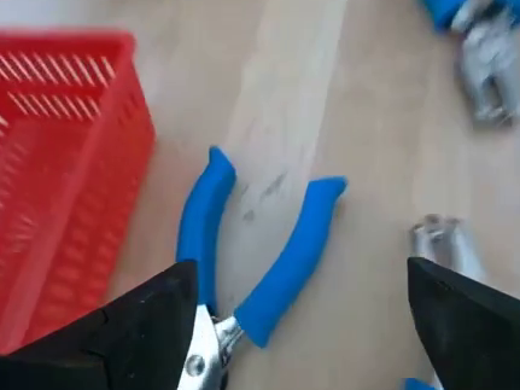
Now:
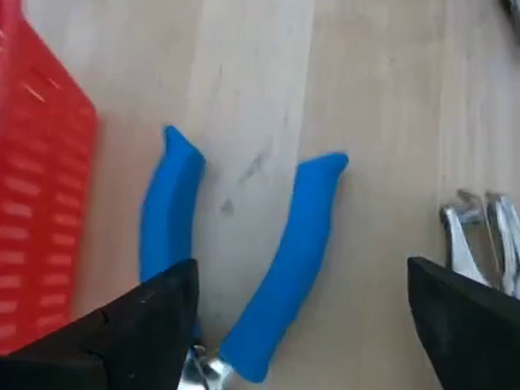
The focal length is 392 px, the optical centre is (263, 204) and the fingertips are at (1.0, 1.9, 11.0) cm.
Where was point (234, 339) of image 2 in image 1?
[244, 311]
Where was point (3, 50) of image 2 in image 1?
[108, 84]
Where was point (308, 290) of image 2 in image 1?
[307, 278]
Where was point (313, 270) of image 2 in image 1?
[311, 264]
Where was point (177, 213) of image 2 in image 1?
[212, 211]
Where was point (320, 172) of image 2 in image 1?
[325, 190]
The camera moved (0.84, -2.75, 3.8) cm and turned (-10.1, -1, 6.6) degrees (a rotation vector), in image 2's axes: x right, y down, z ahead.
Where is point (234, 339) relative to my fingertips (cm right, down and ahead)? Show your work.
Match in image 1: (244, 311)
Lens distortion: small
Corrected for the turn = (244, 311) rotated by (10.1, 1, -6.6) degrees = (259, 241)
Parallax in y = 241 - 339 = -98 px
Pixels from centre = 241 - 204 = 37 px
Depth = (focal length * move down - pixels from centre * move ahead) / parallax = (392 * (-2.75) - 37 * 3.8) / (-98) = (-1078 - 140.6) / (-98) = -1218.6 / (-98) = 12.4 cm
Right of the camera = (x - centre x) * depth / focal length = (234 - 263) * 12.4 / 392 = -0.9 cm
Down from the camera = (y - centre y) * depth / focal length = (339 - 204) * 12.4 / 392 = 4.3 cm
Offset = (right, down, depth) - fingertips = (-0.9, 4.3, 12.4) - (1.0, 1.9, 11.0) = (-1.9, 2.4, 1.4) cm
Between the fingers? no
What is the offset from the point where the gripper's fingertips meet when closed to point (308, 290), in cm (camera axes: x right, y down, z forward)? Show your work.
Match in image 1: (307, 278)
Lens distortion: small
Corrected for the turn = (307, 278) rotated by (10.1, 1, -6.6) degrees = (317, 202)
Parallax in y = 202 - 290 = -88 px
Pixels from centre = 202 - 204 = -2 px
Depth = (focal length * move down - pixels from centre * move ahead) / parallax = (392 * (-2.75) - (-2) * 3.8) / (-88) = (-1078 - (-7.6)) / (-88) = -1070.4 / (-88) = 12.2 cm
Right of the camera = (x - centre x) * depth / focal length = (308 - 263) * 12.2 / 392 = 1.4 cm
Down from the camera = (y - centre y) * depth / focal length = (290 - 204) * 12.2 / 392 = 2.7 cm
Offset = (right, down, depth) - fingertips = (1.4, 2.7, 12.2) - (1.0, 1.9, 11.0) = (0.4, 0.8, 1.2) cm
Between the fingers? maybe
